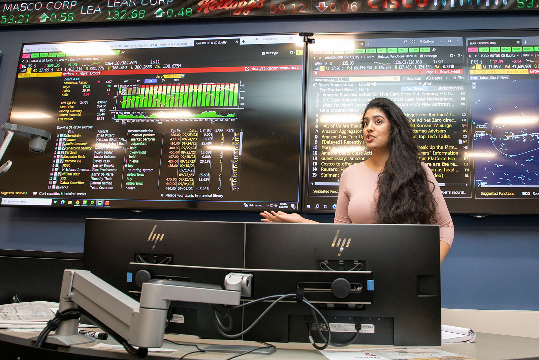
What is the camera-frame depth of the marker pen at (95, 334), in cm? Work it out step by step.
Opposite edges: (78, 332), (108, 336)
Real size across the view ~ 8.1 cm
Size in pixels = sqrt((108 - 78)**2 + (336 - 332)**2) = 30 px
Focal length ~ 350 px
Distance = focal length * real size / size in pixels = 350 * 8.1 / 30 = 94.5 cm
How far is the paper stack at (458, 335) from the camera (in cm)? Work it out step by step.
Opposite edges: (441, 333), (475, 333)
Real size across the view ~ 9.9 cm
Size in pixels = 475 - 441 = 34 px
Distance = focal length * real size / size in pixels = 350 * 9.9 / 34 = 101.9 cm
